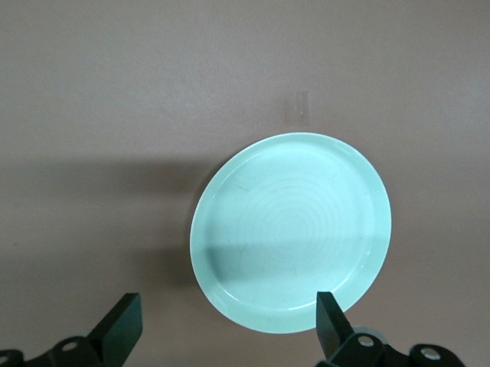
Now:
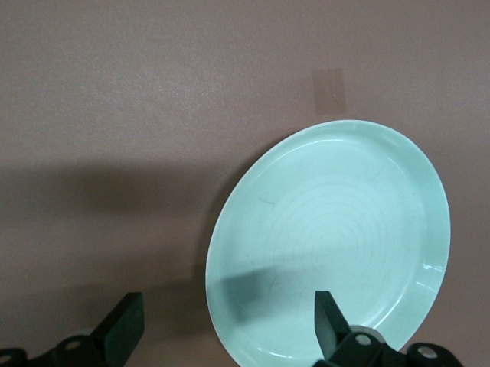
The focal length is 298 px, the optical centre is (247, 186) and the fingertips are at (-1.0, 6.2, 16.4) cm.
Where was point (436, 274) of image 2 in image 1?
[378, 259]
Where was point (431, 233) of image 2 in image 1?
[376, 226]
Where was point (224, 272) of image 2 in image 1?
[205, 240]
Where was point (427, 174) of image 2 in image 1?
[373, 179]
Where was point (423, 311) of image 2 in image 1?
[365, 287]
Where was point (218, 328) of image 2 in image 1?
[201, 283]
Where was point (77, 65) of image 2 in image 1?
[115, 85]
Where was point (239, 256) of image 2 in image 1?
[218, 228]
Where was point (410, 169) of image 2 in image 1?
[361, 174]
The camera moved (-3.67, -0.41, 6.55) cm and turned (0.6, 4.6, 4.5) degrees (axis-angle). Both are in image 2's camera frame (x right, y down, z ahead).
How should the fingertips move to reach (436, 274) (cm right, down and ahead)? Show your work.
Same point in image 1: (378, 259)
Lens distortion: small
With the camera's turn undone = (378, 259) rotated by (-0.6, -4.6, -4.5) degrees = (356, 251)
Disparity in x = 356 - 436 = -80 px
Pixels from centre = 356 - 247 = 109 px
Depth = (focal length * move right - pixels from centre * move ahead) / disparity = (298 * (-3.67) - 109 * 6.55) / (-80) = (-1093.66 - 713.95) / (-80) = -1807.61 / (-80) = 22.6 cm
Right of the camera = (x - centre x) * depth / focal length = (436 - 247) * 22.6 / 298 = 14.3 cm
Down from the camera = (y - centre y) * depth / focal length = (274 - 186) * 22.6 / 298 = 6.7 cm
Offset = (right, down, depth) - fingertips = (14.3, 6.7, 22.6) - (-1.0, 6.2, 16.4) = (15.3, 0.5, 6.2) cm
If I closed now, would that point be between the fingertips? no
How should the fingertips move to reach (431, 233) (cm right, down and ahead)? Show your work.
Same point in image 1: (376, 226)
Lens distortion: small
With the camera's turn undone = (376, 226) rotated by (-0.6, -4.6, -4.5) degrees = (351, 219)
Disparity in x = 351 - 431 = -80 px
Pixels from centre = 351 - 247 = 104 px
Depth = (focal length * move right - pixels from centre * move ahead) / disparity = (298 * (-3.67) - 104 * 6.55) / (-80) = (-1093.66 - 681.2) / (-80) = -1774.86 / (-80) = 22.2 cm
Right of the camera ≈ 13.9 cm
Down from the camera ≈ 3.5 cm
Offset = (right, down, depth) - fingertips = (13.9, 3.5, 22.2) - (-1.0, 6.2, 16.4) = (14.9, -2.7, 5.8) cm
If I closed now, would that point be between the fingertips? no
